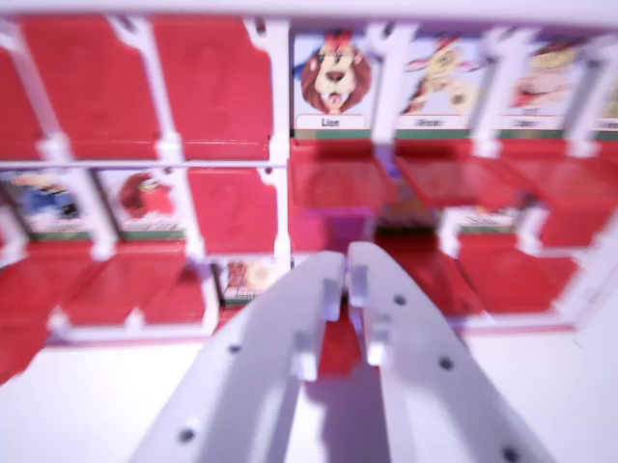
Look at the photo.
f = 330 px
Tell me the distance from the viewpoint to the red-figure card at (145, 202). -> around 0.115 meters
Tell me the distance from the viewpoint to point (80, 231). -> around 0.120 meters
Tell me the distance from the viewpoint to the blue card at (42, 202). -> around 0.113 meters
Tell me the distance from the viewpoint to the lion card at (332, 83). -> around 0.092 meters
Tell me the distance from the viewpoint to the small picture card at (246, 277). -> around 0.141 meters
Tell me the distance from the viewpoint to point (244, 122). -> around 0.094 meters
